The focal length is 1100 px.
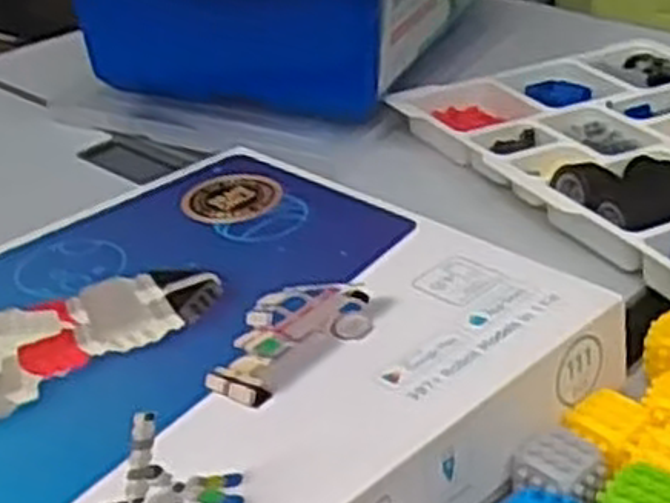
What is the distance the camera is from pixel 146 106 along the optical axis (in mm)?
915

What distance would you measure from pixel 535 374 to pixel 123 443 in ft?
0.596

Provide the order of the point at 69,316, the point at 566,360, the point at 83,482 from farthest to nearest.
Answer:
the point at 69,316
the point at 566,360
the point at 83,482

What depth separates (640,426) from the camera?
0.494 meters

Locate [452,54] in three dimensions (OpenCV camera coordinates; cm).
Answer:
(11.2, -18.7, 103.9)

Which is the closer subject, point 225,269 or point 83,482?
point 83,482

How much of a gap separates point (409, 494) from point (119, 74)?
1.848 feet

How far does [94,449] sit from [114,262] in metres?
0.161

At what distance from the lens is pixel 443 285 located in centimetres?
55.0

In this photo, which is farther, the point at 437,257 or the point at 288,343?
the point at 437,257

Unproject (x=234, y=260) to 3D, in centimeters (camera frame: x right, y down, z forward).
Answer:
(-5.3, 0.5, 59.2)

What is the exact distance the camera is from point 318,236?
60.8 centimetres

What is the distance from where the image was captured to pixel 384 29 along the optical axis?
2.694 feet

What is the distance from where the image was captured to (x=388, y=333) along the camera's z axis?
522 millimetres

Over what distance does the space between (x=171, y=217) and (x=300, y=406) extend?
0.671 ft

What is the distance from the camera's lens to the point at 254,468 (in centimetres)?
44.7

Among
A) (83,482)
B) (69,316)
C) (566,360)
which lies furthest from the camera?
(69,316)

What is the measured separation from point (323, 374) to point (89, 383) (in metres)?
0.107

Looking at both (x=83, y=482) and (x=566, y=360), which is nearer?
(x=83, y=482)

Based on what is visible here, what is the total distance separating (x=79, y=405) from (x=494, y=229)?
30.3 cm

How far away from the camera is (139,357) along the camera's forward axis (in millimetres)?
524

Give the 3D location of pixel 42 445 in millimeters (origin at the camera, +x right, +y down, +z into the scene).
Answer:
(-123, 82, 475)

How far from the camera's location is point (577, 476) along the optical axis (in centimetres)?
47.2
